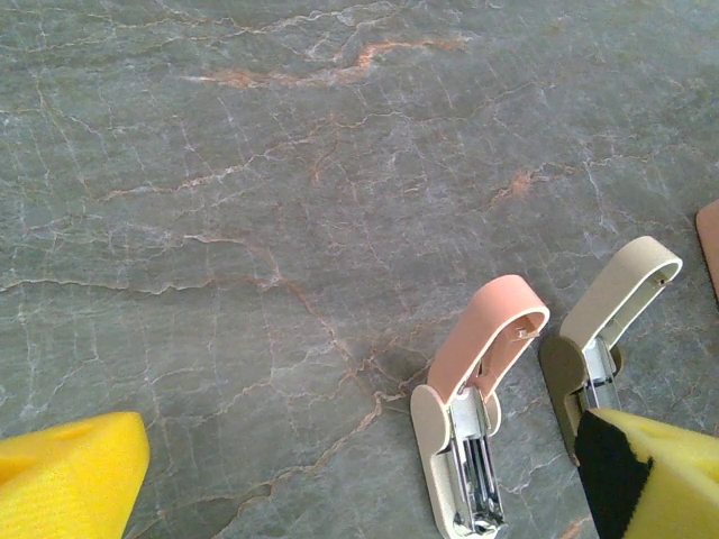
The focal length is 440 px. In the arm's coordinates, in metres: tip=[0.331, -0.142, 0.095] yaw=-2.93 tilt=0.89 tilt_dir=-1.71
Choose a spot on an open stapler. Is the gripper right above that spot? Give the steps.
Open stapler: pixel (481, 386)
Going straight down, the gripper lands at: (275, 437)
Error right in the picture ≈ 0.075 m
Error up in the picture ≈ 0.020 m
Picture right, in the arm's axes = (cos(yaw), sin(yaw)) = (cos(-2.93), sin(-2.93)) = (-0.978, -0.210)
Picture up, in the arm's axes = (-sin(yaw), cos(yaw)) = (0.210, -0.978)
Move = error right · picture right + error up · picture up = 0.075 · (-0.978, -0.210) + 0.020 · (0.210, -0.978) = (-0.069, -0.035) m
Target = tip + move = (0.331, -0.142) + (-0.069, -0.035) = (0.262, -0.177) m
Length of the move = √((-0.069)² + (-0.035)²) = 0.077 m
Lined up (within 0.02 m)? 0.077 ≥ 0.02, so no
